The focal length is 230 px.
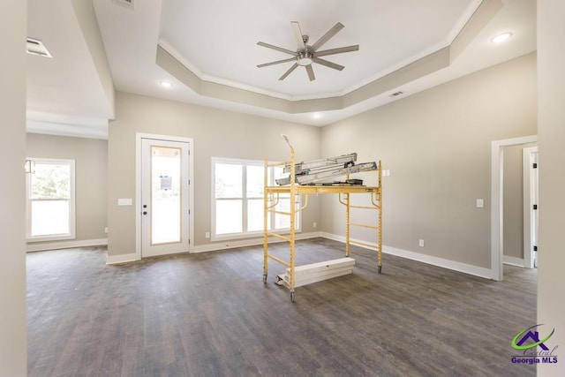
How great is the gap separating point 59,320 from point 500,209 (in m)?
5.93

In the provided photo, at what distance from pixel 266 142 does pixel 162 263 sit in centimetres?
362

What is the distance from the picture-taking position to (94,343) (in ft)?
6.98

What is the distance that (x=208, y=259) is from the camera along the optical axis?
465cm

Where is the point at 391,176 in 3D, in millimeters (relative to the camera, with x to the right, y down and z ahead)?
(2390, -271, 5129)

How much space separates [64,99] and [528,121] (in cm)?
693

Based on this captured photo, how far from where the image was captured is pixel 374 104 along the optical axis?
528 centimetres

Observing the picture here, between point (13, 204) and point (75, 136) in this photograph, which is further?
point (75, 136)

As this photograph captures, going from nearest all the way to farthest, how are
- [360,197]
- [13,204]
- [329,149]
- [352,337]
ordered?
[13,204] → [352,337] → [360,197] → [329,149]

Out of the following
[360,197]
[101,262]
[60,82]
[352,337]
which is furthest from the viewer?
[360,197]

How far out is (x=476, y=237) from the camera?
3828 millimetres

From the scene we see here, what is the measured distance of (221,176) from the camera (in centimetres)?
558

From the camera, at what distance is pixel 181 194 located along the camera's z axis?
5020mm

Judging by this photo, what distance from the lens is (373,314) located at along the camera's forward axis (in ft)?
8.56

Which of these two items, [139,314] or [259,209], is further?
[259,209]

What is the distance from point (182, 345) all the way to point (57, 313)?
1.71 m

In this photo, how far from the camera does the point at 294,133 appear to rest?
21.7 ft

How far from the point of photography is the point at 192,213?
509 centimetres

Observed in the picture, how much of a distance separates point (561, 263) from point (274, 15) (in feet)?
11.6

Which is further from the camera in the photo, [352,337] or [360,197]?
[360,197]

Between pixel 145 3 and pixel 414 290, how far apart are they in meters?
4.69

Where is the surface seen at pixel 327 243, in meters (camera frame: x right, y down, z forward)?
(1.16, 1.42, 6.09)

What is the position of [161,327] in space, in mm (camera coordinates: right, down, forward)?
(-1229, 1412, 2369)
